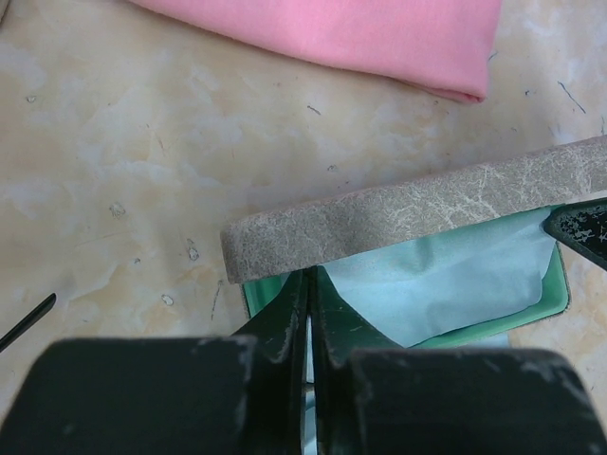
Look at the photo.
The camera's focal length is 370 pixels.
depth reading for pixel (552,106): 20.9 centimetres
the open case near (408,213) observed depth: 10.3 centimetres
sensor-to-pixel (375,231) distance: 10.2 centimetres
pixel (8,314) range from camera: 16.0 centimetres
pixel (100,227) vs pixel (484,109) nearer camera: pixel (100,227)
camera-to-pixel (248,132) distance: 18.0 centimetres
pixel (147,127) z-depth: 17.3 centimetres
